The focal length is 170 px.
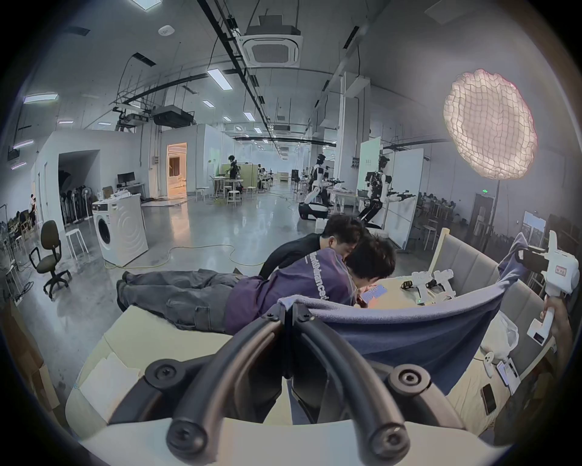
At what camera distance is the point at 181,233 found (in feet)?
8.943

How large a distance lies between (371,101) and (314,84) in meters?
2.300

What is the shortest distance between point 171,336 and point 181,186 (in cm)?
731.3

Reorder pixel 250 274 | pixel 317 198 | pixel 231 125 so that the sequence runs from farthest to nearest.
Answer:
1. pixel 231 125
2. pixel 317 198
3. pixel 250 274

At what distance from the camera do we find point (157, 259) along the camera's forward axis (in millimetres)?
1825

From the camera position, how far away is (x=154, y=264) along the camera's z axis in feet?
5.612

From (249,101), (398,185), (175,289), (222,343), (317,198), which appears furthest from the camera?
(249,101)

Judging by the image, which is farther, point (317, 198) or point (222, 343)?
point (317, 198)

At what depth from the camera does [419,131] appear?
5353mm

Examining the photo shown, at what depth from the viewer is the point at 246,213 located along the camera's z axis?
4.265 m

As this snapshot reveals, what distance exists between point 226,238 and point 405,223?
3.050 meters

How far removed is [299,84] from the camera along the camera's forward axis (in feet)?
15.732

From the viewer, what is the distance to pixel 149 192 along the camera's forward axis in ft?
16.399

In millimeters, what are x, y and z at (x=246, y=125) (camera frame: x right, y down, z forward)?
(-1991, -4756, 6429)

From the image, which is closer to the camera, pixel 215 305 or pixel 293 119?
pixel 215 305

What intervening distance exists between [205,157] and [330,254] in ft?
22.017

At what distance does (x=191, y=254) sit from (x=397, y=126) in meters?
8.415

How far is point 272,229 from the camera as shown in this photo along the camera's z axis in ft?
10.810

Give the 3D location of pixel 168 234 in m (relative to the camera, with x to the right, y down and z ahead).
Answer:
(-2.257, 0.020, 2.638)

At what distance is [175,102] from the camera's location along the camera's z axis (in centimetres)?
399.1

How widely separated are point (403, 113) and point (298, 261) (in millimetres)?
8188

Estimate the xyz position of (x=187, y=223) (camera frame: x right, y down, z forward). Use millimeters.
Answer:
(-2234, -212, 3267)

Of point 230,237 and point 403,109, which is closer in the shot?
point 230,237
